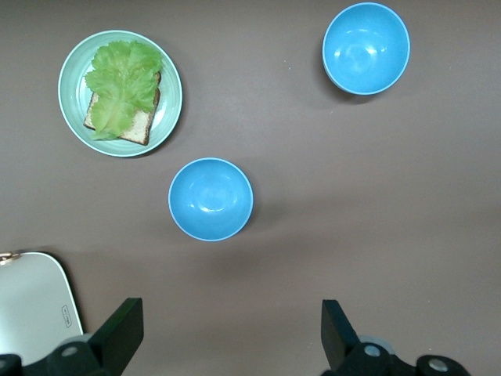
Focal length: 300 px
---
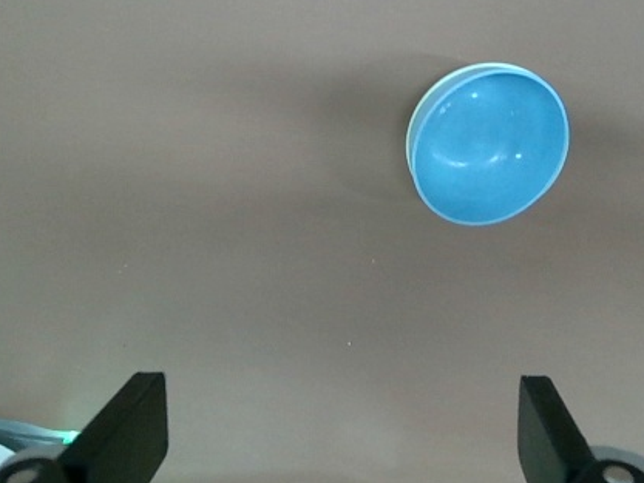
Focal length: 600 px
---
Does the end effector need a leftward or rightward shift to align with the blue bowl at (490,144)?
Right
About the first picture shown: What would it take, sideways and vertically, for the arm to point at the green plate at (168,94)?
13.0cm to the left and 19.3cm up
